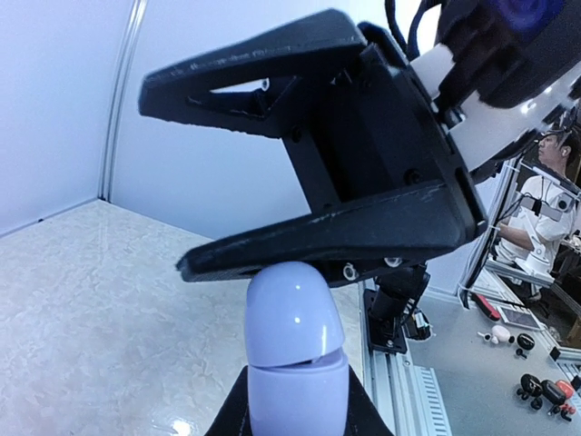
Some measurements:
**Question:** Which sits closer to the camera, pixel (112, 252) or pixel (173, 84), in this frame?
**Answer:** Pixel (173, 84).

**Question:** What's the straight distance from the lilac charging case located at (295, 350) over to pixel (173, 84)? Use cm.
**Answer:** 8.0 centimetres.

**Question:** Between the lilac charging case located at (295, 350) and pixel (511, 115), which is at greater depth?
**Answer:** Pixel (511, 115).

